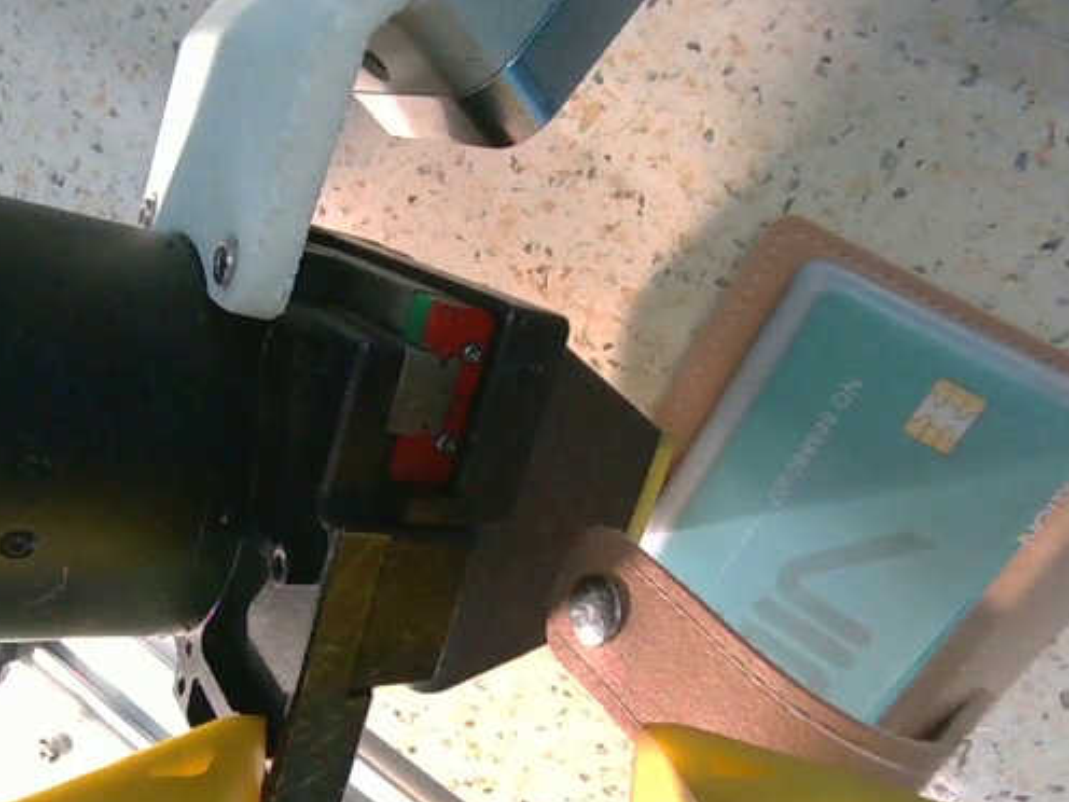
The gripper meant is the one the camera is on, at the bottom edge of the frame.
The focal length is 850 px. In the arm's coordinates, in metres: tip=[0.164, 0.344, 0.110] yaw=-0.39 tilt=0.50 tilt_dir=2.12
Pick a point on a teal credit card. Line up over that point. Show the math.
Teal credit card: pixel (882, 451)
Where the gripper would land: (650, 536)
Offset right in the image ≈ 0.043 m
Offset up in the image ≈ 0.023 m
Image right, in the arm's axes = (cos(yaw), sin(yaw)) = (cos(-0.39), sin(-0.39)) = (0.925, -0.380)
Image up, in the arm's axes = (-sin(yaw), cos(yaw)) = (0.380, 0.925)
Move = offset right · image right + offset up · image up = 0.043 · (0.925, -0.380) + 0.023 · (0.380, 0.925) = (0.049, 0.005) m
New position = tip + move = (0.164, 0.344) + (0.049, 0.005) = (0.213, 0.349) m
Length of the move = √(0.049² + 0.005²) = 0.049 m
Already lined up (within 0.02 m)? 0.049 ≥ 0.02, so no
